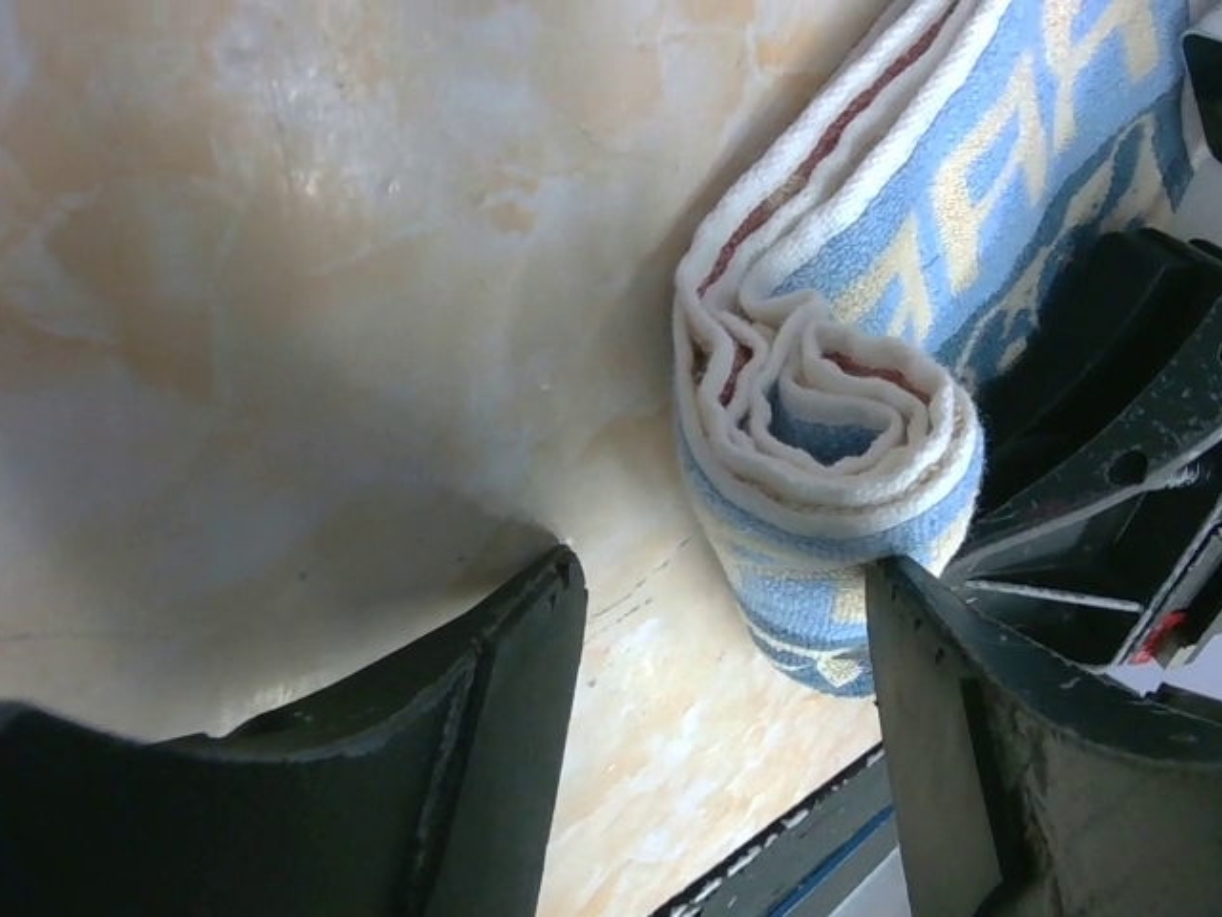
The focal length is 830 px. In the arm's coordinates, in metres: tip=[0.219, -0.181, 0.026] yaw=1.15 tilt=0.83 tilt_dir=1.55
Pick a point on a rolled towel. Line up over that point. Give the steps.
Rolled towel: pixel (844, 362)
Going straight down, the gripper lands at: (643, 515)
Error right in the image ≈ 0.023 m
Error up in the image ≈ 0.035 m
Image right, in the arm's axes = (cos(yaw), sin(yaw)) = (cos(1.15), sin(1.15)) = (0.408, 0.913)
Image up, in the arm's axes = (-sin(yaw), cos(yaw)) = (-0.913, 0.408)
Move = error right × image right + error up × image up = 0.023 × (0.408, 0.913) + 0.035 × (-0.913, 0.408) = (-0.023, 0.035) m
Goal = tip + move = (0.219, -0.181) + (-0.023, 0.035) = (0.196, -0.146) m
Distance to move = √((-0.023)² + 0.035²) = 0.042 m
Already lined up (within 0.02 m)? 0.042 ≥ 0.02, so no
